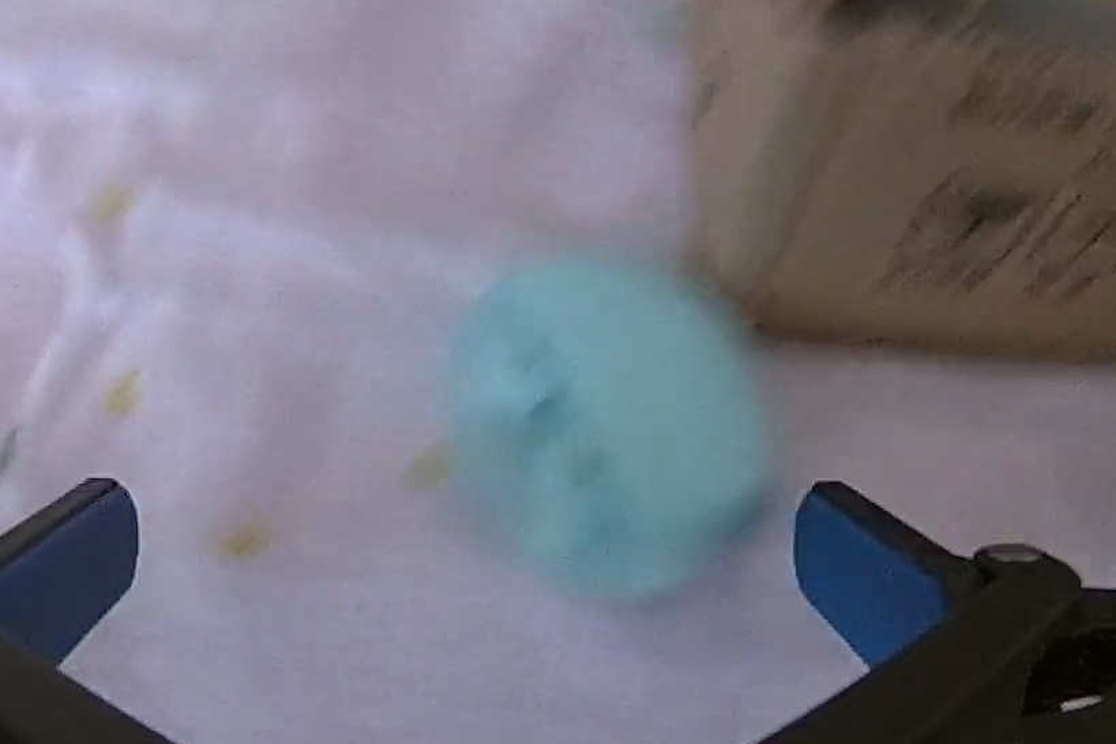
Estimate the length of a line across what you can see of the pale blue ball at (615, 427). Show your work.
Actual size ≈ 5.1 cm
Endpoints: (453, 437), (763, 418)
Apparent size = √((763 - 453)² + (437 - 418)²) = 311 px
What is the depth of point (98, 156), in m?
0.20
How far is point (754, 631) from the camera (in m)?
0.15
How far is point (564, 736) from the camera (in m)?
0.14
